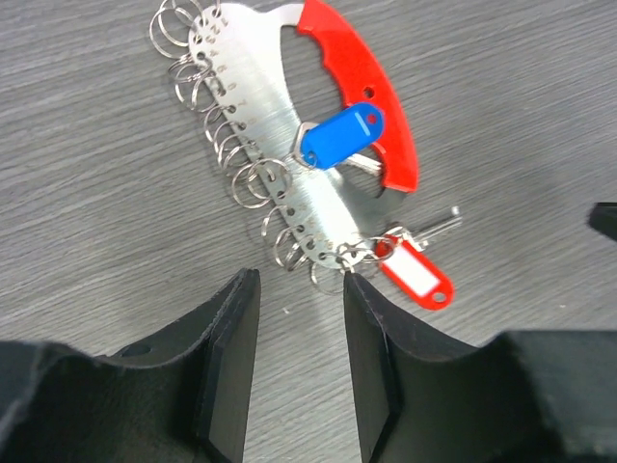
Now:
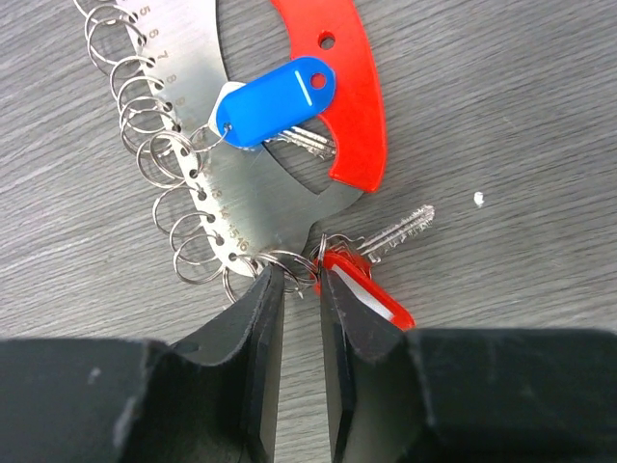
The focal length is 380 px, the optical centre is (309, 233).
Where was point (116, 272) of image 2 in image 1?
[178, 290]
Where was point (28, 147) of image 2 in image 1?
[79, 176]
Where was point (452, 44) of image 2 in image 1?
[432, 113]
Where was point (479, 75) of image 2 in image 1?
[449, 133]
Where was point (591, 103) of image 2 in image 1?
[505, 153]
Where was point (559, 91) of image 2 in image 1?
[490, 145]
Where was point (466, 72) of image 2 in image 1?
[441, 131]
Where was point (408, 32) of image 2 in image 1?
[406, 103]
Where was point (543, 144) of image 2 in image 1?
[485, 176]
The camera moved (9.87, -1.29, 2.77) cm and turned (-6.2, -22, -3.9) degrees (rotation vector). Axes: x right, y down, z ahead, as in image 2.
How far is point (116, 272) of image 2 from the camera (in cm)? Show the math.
Same point in image 1: (178, 290)
Lens distortion: small
Without the rotation = (178, 290) rotated by (6.2, 22, 3.9) degrees = (327, 242)
Disparity in x = 327 − 116 = 211 px
Pixels from centre = 327 − 309 = 18 px
Depth = (focal length × move right − pixels from centre × move ahead) / disparity = (380 × 9.87 − 18 × 2.77) / 211 = (3750.6 − 49.86) / 211 = 3700.74 / 211 = 17.5 cm
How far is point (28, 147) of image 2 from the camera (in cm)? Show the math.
Same point in image 1: (79, 176)
Lens distortion: small
Without the rotation = (79, 176) rotated by (6.2, 22, 3.9) degrees = (250, 134)
Disparity in x = 250 − 28 = 222 px
Pixels from centre = 250 − 309 = -59 px
Depth = (focal length × move right − pixels from centre × move ahead) / disparity = (380 × 9.87 − (-59) × 2.77) / 222 = (3750.6 − (-163.43)) / 222 = 3914.03 / 222 = 17.6 cm
